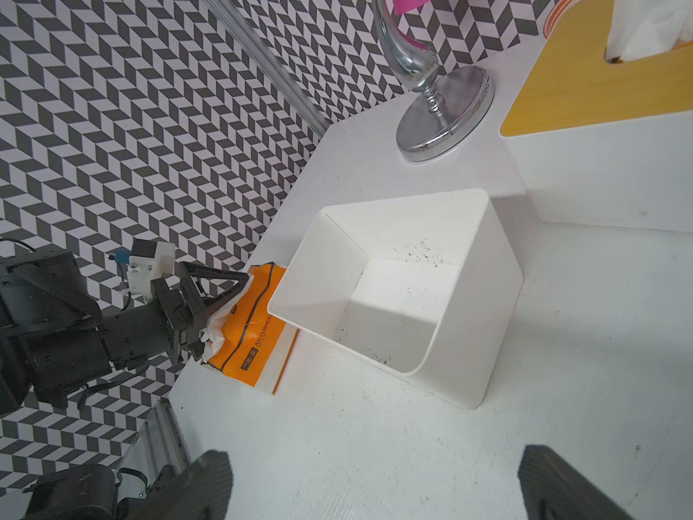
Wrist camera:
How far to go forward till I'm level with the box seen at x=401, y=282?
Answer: 24.6 centimeters.
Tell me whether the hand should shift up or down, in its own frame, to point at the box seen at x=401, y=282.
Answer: Down.
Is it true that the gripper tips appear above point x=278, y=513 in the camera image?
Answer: Yes.
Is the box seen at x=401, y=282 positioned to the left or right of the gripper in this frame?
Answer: Right.
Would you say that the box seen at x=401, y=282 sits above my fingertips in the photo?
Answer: Yes.
